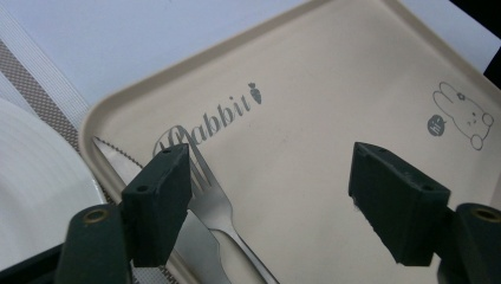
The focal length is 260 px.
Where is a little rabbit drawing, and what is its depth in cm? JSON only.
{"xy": [467, 115], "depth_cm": 28.2}
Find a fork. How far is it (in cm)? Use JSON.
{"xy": [215, 204], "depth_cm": 16.3}
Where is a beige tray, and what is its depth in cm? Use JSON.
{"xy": [331, 89], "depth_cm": 23.6}
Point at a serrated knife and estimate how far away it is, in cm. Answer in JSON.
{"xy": [121, 160], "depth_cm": 15.6}
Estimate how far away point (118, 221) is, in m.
0.063
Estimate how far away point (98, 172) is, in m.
0.143
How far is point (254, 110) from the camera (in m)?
0.201
